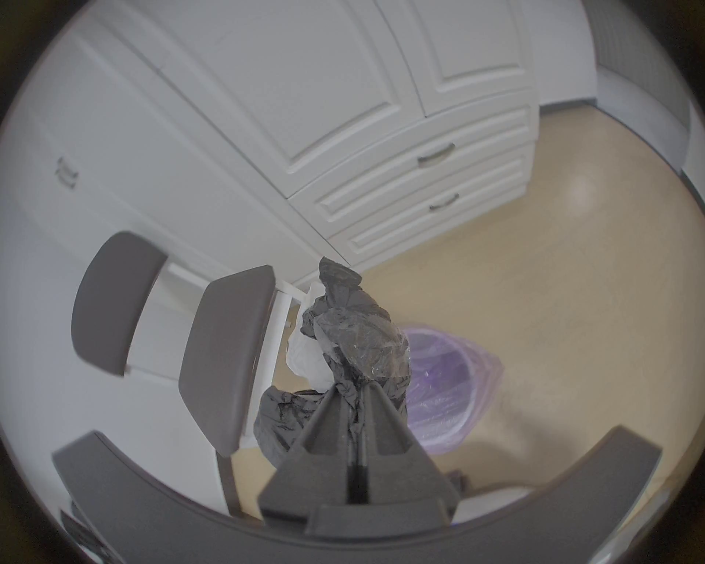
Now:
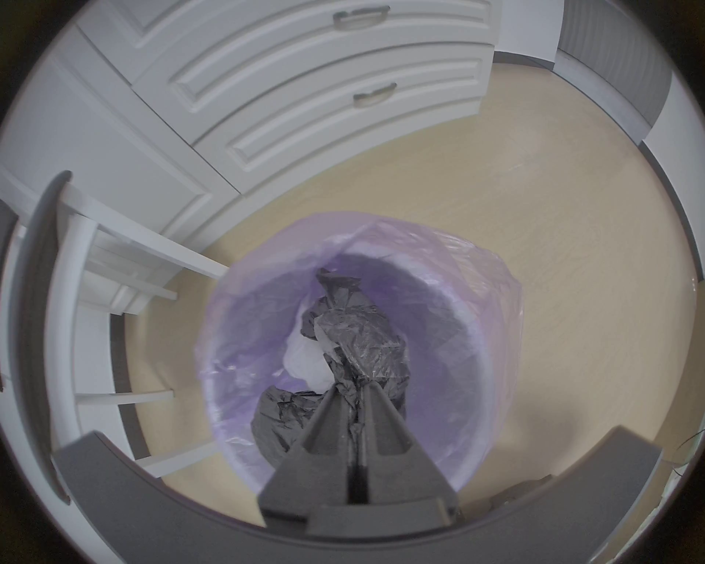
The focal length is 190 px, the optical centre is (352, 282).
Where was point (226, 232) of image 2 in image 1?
hidden
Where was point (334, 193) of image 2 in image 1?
[414, 270]
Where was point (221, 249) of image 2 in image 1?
hidden
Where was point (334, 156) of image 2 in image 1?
[414, 241]
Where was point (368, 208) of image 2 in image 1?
[437, 284]
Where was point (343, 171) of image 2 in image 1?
[420, 252]
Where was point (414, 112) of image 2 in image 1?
[472, 207]
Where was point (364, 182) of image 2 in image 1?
[435, 263]
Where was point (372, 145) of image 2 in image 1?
[441, 231]
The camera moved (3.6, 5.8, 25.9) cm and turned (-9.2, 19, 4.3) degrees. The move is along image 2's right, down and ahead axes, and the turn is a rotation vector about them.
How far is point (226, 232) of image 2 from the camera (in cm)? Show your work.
Same point in image 1: hidden, so can't triangulate
Depth by eye ≈ 51.5 cm
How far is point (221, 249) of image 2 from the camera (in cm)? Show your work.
Same point in image 1: hidden, so can't triangulate
Depth by eye ≈ 50.4 cm
